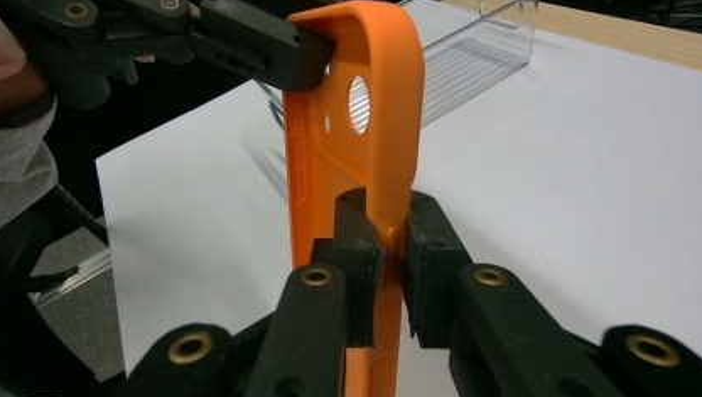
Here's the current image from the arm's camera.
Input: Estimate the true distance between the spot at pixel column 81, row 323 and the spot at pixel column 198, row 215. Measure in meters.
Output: The distance is about 1.160 meters.
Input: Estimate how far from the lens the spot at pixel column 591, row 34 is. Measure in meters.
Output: Approximately 0.412 meters.
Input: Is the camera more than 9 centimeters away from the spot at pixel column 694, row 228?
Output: yep
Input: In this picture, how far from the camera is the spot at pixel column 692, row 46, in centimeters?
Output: 36.0 centimeters.
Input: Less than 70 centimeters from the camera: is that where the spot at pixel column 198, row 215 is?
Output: yep
